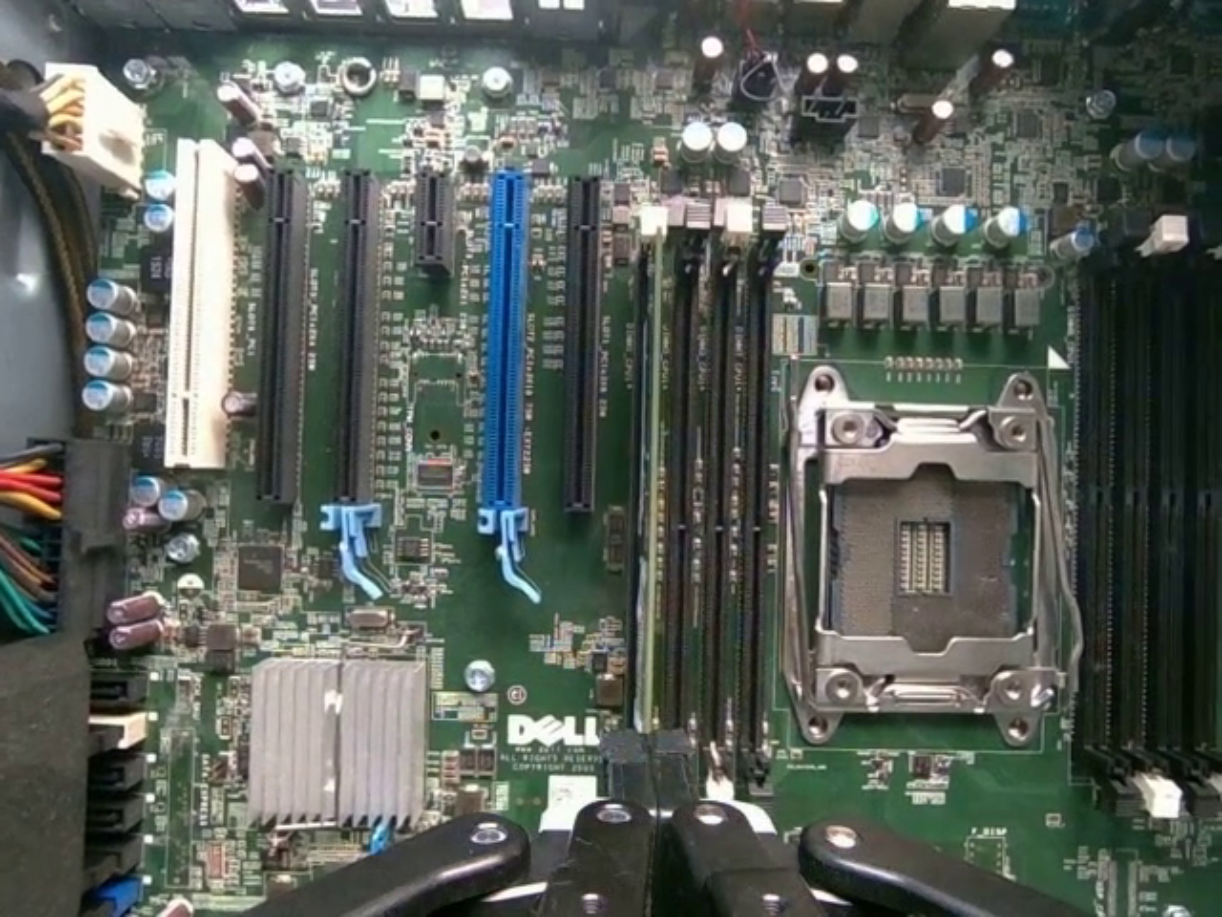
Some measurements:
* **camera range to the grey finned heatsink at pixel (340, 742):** 7.9 inches
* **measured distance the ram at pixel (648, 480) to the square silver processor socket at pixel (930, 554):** 3.3 inches
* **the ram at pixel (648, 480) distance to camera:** 7.6 inches
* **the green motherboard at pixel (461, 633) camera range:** 8.2 inches
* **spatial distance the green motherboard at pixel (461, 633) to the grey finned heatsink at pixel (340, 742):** 1.7 inches
